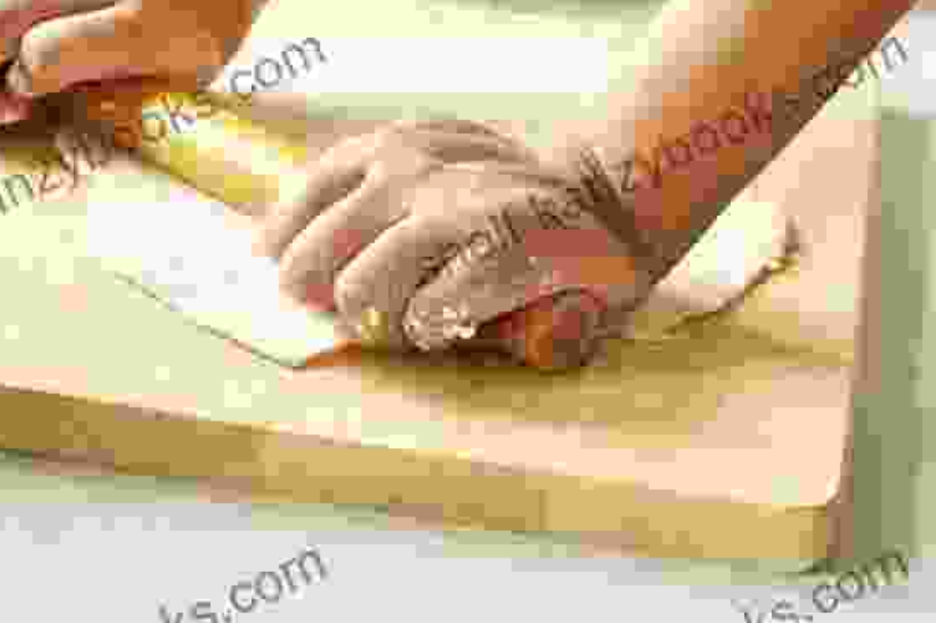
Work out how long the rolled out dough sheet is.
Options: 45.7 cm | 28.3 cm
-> 28.3 cm
